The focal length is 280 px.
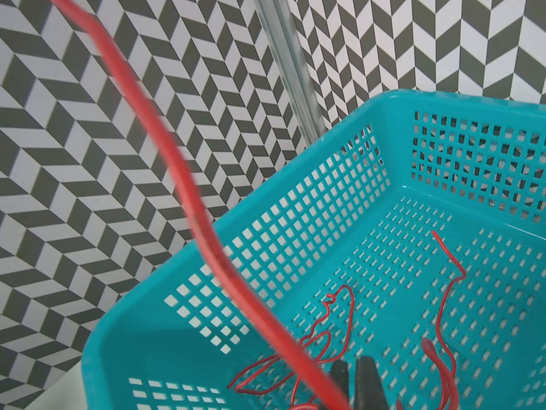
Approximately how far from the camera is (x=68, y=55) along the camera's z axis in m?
0.336

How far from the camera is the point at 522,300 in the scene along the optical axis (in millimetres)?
212

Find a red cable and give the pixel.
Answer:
(191,203)

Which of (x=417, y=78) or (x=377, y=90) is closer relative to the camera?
(x=417, y=78)

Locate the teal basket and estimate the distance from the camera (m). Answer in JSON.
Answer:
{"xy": [121, 347], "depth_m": 0.233}

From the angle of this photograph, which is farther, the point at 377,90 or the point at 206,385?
the point at 377,90

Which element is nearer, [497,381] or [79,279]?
[497,381]

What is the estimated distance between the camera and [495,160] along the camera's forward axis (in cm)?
24.3

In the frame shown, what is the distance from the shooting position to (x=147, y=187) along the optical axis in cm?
41.0

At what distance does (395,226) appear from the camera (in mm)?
336

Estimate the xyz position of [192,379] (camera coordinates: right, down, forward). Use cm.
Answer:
(-6.6, 14.2, 26.2)

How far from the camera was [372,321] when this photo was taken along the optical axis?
0.268m

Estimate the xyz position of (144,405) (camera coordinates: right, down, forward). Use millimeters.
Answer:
(-84, 129, 215)

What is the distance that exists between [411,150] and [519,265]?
168 mm

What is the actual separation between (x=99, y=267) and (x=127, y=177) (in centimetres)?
11.5

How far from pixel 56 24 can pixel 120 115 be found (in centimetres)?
8.5

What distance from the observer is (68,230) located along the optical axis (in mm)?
385

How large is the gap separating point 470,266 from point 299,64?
38.8 cm

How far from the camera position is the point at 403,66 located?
328mm
